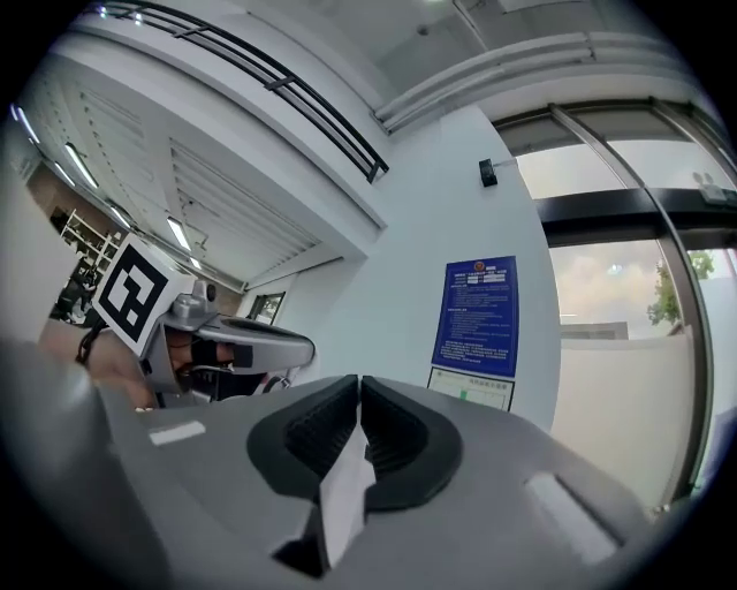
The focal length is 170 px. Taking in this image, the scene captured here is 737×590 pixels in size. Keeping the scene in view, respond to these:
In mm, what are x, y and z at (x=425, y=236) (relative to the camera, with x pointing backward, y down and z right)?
(-949, -318, 342)

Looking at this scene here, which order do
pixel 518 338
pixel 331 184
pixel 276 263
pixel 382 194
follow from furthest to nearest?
pixel 276 263, pixel 382 194, pixel 331 184, pixel 518 338

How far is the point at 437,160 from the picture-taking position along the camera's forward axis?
1.22 m

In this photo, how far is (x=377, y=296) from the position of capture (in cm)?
101.3

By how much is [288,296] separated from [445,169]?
2139 millimetres

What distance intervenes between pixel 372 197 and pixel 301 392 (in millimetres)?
1333

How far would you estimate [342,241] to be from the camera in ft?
3.87

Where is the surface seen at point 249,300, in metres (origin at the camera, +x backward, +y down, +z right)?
(-4.834, 0.258, -3.639)

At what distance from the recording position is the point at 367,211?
3.975 ft

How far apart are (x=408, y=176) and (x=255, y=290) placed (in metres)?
4.96

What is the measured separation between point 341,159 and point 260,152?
514mm

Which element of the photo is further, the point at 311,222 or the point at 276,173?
the point at 311,222

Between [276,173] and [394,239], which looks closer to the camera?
[276,173]

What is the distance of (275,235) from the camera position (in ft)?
6.12

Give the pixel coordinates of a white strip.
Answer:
[340, 496]

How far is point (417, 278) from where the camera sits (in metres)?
0.86

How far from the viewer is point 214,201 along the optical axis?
4.577 ft

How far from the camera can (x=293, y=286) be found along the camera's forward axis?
216.5 centimetres
